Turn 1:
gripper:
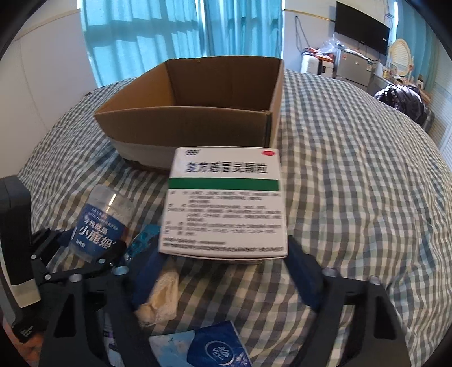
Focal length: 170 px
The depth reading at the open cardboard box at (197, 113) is 5 inches.
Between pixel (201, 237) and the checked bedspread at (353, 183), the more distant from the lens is the checked bedspread at (353, 183).
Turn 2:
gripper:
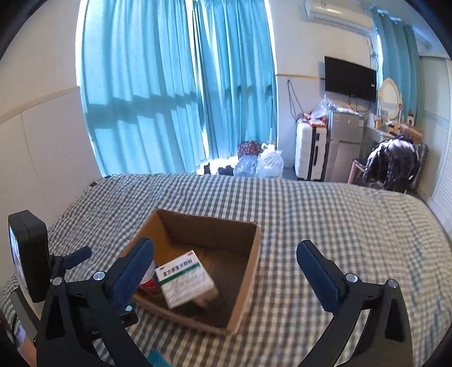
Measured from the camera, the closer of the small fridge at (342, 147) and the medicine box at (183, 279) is the medicine box.
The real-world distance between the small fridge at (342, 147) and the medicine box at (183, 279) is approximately 73 inches.
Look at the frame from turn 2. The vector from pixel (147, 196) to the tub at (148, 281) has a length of 15 inches.
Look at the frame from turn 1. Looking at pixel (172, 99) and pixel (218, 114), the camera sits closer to pixel (218, 114).
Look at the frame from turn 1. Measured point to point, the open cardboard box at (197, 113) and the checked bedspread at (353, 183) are 8 inches apart.
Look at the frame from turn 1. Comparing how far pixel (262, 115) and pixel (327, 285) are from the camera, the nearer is pixel (327, 285).
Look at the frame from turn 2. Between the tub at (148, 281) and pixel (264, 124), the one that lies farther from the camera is pixel (264, 124).
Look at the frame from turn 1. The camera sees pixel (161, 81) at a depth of 10 inches.
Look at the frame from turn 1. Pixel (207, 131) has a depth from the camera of 6 inches.
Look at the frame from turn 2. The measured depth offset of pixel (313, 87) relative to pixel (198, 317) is 51 inches.
